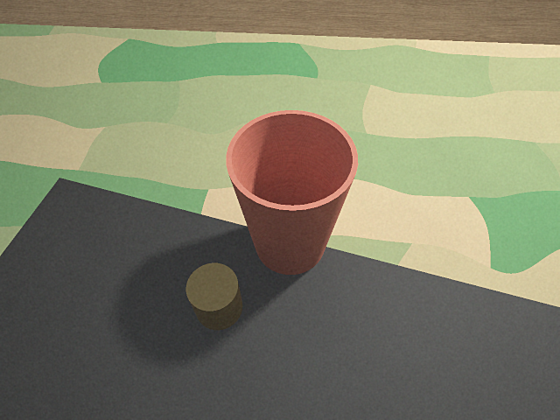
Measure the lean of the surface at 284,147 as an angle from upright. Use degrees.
7 degrees
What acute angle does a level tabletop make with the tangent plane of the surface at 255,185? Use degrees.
83 degrees
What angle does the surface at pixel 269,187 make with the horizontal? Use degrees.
83 degrees
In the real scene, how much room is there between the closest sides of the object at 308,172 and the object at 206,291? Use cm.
2.3 centimetres
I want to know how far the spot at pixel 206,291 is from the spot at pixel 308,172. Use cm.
10.0 centimetres
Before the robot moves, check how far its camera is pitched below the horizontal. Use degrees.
56 degrees
